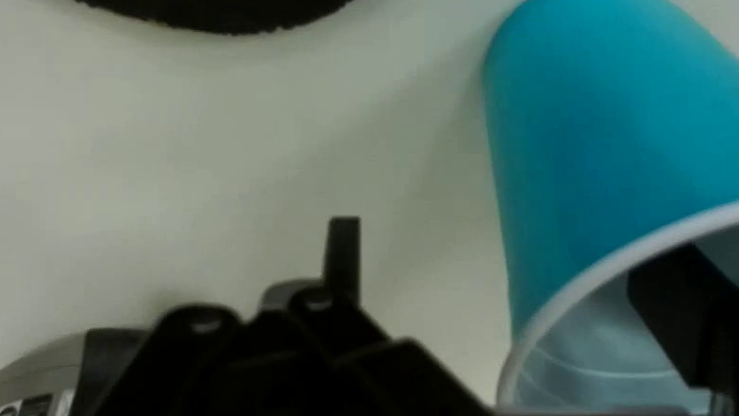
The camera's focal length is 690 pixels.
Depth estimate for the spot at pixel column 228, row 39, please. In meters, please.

~0.208 m

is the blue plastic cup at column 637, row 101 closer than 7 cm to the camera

No

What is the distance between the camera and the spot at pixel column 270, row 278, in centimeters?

~28.2 cm

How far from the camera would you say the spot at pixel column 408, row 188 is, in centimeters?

~25.1 cm

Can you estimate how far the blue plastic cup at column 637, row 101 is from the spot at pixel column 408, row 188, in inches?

~4.5 in

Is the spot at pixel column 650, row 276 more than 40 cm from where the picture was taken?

No

